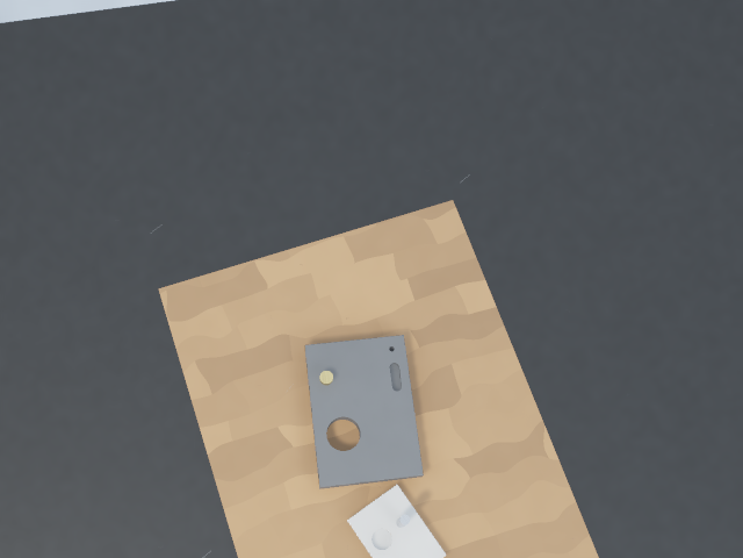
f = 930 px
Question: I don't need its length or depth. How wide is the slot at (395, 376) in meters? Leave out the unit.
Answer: 0.009

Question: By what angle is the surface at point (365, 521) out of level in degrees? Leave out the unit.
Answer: 0

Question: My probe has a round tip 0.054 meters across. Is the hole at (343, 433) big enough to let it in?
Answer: No.

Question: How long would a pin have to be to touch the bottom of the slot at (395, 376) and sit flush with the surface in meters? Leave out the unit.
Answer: 0.005

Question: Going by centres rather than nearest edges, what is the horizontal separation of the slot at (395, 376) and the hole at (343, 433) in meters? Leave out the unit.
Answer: 0.074

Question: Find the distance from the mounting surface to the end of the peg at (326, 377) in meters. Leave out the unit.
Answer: 0.007

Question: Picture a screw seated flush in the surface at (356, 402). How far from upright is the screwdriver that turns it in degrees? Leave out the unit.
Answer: 0

